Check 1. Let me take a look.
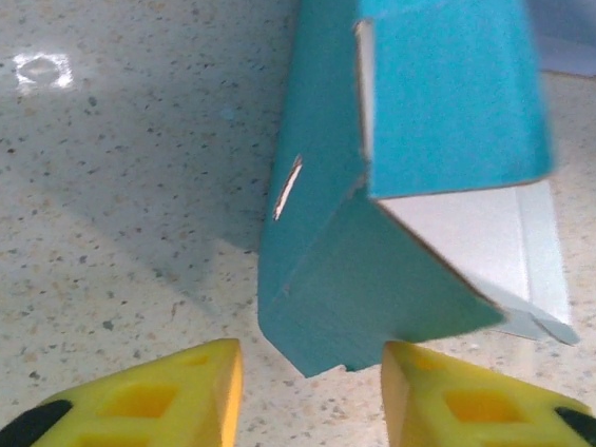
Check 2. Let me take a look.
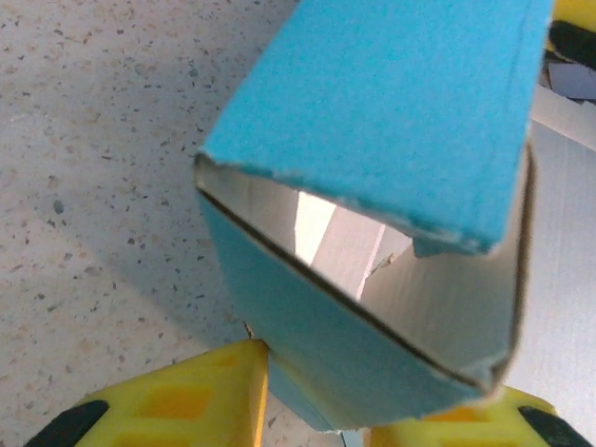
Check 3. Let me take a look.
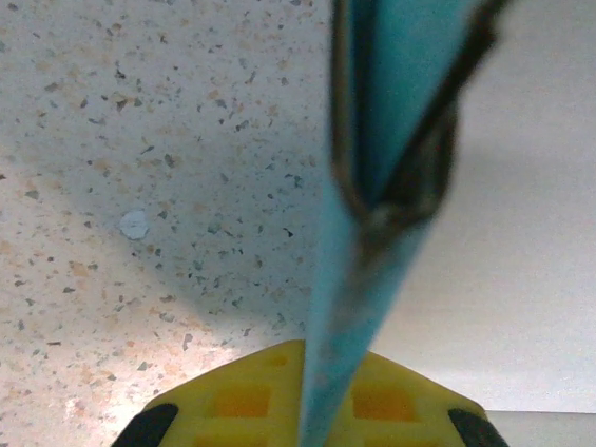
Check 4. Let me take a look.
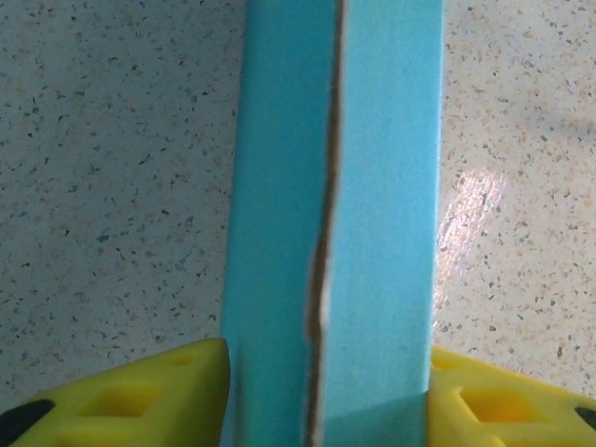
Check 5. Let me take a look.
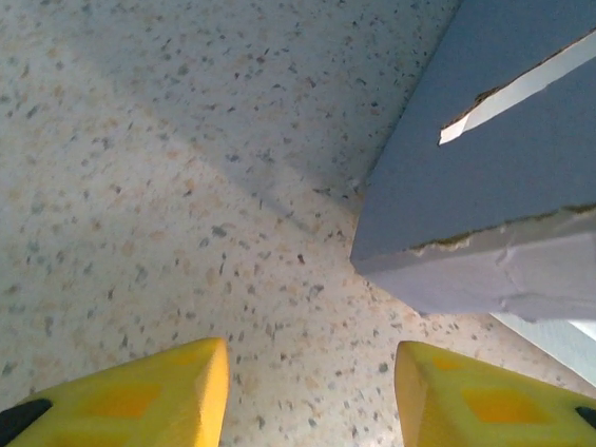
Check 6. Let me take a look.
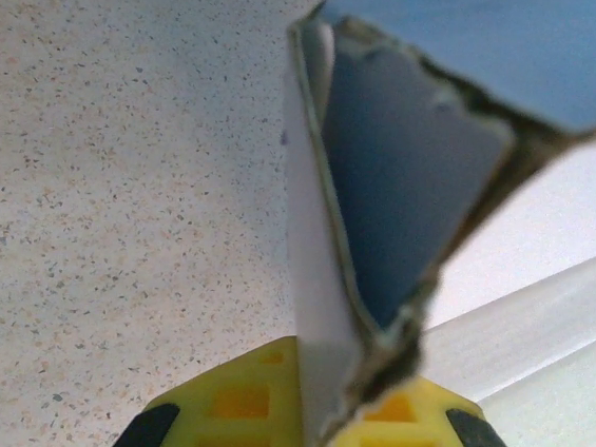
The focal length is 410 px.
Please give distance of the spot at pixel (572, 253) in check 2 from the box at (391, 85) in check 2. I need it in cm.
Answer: About 21.7 cm.
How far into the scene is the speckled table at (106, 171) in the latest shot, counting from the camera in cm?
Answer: About 25.4 cm.
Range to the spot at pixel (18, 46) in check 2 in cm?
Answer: About 17.5 cm.
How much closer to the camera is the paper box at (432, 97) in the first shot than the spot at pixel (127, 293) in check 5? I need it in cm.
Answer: 6.3 cm.
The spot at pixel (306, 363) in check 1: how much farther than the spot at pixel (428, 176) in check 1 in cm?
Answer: About 9.4 cm.
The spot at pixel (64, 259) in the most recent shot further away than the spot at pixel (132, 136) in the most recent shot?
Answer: No.
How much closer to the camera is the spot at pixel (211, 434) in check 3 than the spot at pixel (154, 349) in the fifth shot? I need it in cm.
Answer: 6.4 cm.
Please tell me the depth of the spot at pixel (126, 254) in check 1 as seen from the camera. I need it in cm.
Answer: About 17.2 cm.
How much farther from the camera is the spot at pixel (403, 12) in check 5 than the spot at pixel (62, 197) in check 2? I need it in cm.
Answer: 2.4 cm.
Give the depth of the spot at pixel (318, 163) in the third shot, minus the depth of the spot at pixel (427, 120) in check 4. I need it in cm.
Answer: 5.1 cm.
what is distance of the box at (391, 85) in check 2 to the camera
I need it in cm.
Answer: About 4.0 cm.
